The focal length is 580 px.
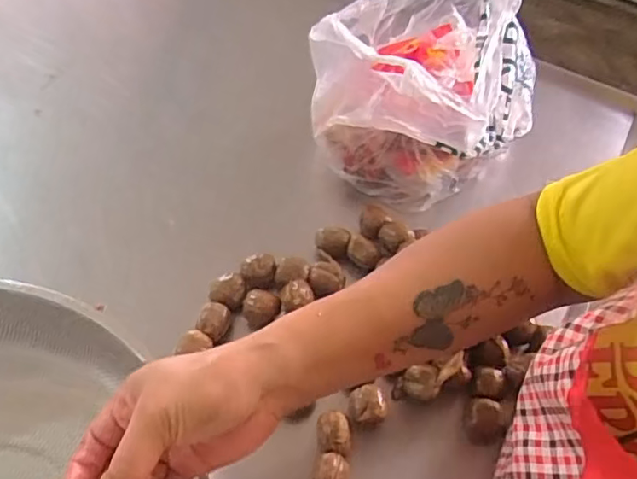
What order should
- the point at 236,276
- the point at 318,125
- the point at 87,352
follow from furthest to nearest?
the point at 318,125
the point at 236,276
the point at 87,352

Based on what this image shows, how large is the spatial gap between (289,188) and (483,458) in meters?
0.356

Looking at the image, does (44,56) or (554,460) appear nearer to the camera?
(554,460)

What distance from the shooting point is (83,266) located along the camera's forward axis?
0.627m

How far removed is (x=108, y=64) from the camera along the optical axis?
76.0 cm

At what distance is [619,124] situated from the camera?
0.712 metres

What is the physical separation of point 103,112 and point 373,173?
0.345 meters

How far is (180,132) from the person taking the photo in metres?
0.719

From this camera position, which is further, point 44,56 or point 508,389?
point 44,56

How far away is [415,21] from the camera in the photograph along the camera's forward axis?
0.684 meters

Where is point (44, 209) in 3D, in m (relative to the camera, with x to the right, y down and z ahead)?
(-0.298, -0.033, 0.652)

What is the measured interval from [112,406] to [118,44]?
58.9 cm

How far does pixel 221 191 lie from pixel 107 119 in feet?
0.545

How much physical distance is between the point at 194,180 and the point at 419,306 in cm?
41.6

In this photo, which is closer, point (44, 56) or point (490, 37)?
point (490, 37)

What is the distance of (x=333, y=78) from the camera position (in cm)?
57.3

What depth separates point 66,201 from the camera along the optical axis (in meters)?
0.658

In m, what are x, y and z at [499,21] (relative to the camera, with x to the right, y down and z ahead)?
(0.180, -0.217, 0.559)

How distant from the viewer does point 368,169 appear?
24.33 inches

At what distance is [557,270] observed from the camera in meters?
0.360

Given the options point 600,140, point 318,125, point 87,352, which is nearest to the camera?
point 87,352

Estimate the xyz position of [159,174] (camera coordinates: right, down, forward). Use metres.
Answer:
(-0.184, -0.076, 0.687)

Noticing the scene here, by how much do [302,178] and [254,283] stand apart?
0.167 m
